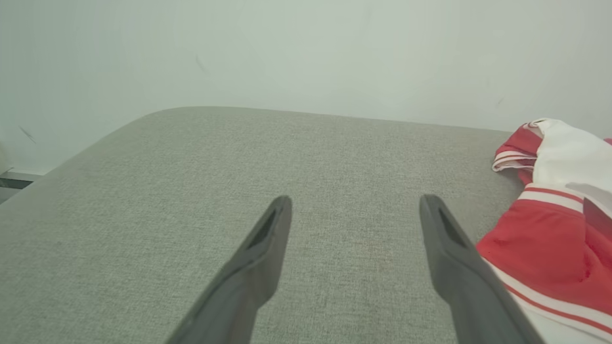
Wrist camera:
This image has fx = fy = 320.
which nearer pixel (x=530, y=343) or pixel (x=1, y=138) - Pixel (x=530, y=343).
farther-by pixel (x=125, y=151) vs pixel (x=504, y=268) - 20.6 cm.
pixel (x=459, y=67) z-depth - 58.5 cm.
